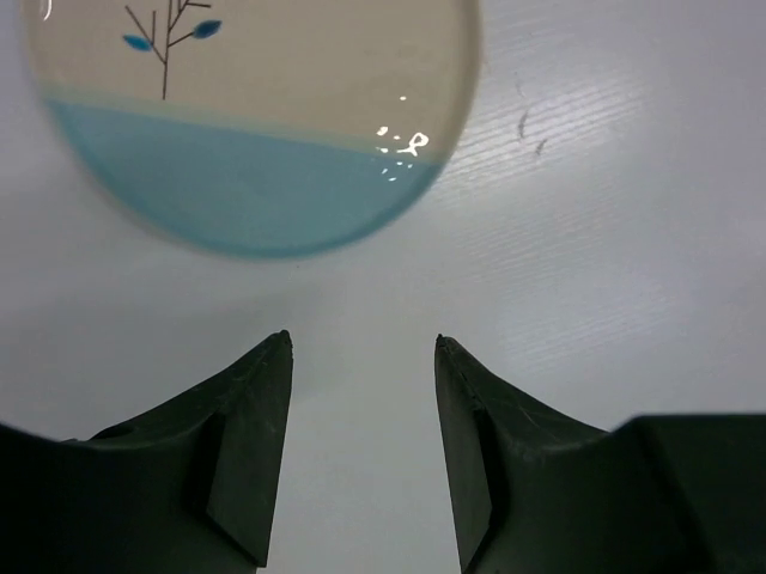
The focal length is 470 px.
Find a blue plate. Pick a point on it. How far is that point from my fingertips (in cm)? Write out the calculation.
Where the fingertips would meet: at (366, 346), depth: about 14.9 cm
Blue plate: at (239, 120), depth: about 22.7 cm
Forward = object depth - fingertip depth = 22.7 - 14.9 = 7.8 cm
Right of the fingertips: about -6.5 cm
Down from the fingertips: about -10.0 cm
Total distance = sqrt(forward^2 + right^2 + down^2) = sqrt(7.8^2 + (-6.5)^2 + (-10.0)^2) = 14.3 cm
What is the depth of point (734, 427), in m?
0.034
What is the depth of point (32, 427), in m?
0.254
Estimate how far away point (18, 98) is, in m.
0.217
